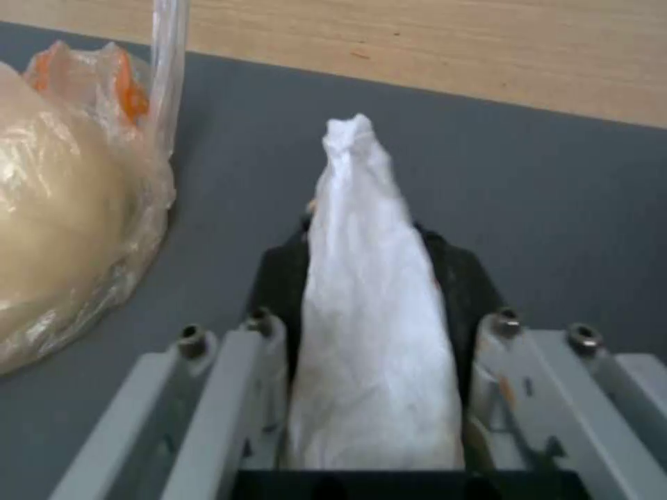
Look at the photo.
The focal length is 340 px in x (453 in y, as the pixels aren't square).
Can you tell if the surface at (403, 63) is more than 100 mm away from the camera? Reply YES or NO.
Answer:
YES
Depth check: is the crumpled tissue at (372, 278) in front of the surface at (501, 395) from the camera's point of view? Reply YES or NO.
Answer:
NO
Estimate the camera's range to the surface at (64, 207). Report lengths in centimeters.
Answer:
10 cm
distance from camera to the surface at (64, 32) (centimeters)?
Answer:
21 cm
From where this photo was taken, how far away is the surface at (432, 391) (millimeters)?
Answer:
85 mm
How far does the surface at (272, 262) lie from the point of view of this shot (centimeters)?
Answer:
10 cm
